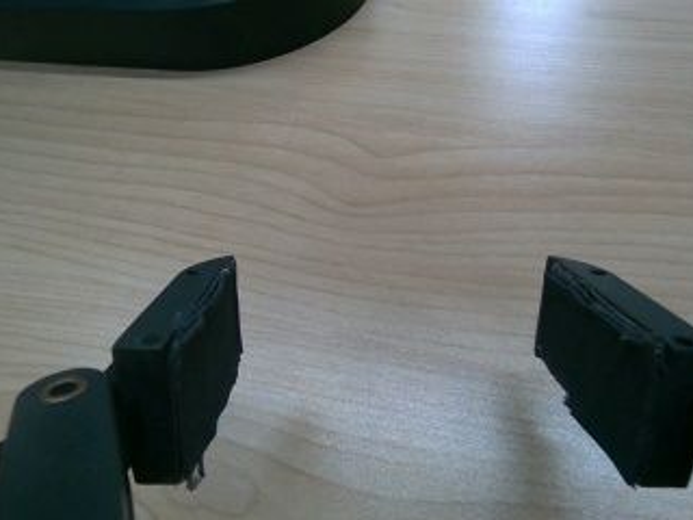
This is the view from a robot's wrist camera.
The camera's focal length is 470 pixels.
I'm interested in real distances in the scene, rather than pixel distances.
- How much is the distance from the point at column 308, row 423 to the point at column 494, row 308? Round it. Reply in plain English.
- It's about 6 cm.
- The point at column 494, row 308: more than 6 cm from the lens or not? Return a boolean.
- True
- Looking at this photo, what's the depth of the point at column 174, row 200? Round it. Reply in plain English.
- Estimated at 18 cm.
